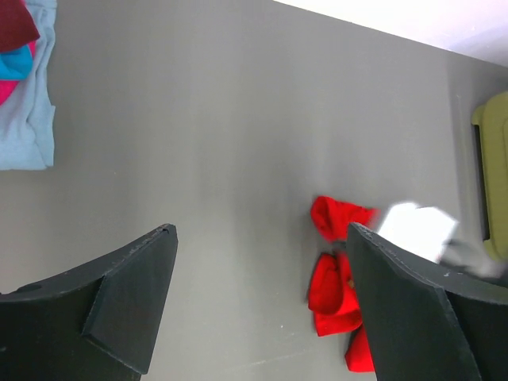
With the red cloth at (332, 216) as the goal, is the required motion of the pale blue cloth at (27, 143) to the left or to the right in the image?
right
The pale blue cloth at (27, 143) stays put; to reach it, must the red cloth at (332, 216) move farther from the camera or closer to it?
closer
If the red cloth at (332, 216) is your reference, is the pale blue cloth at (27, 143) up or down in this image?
up
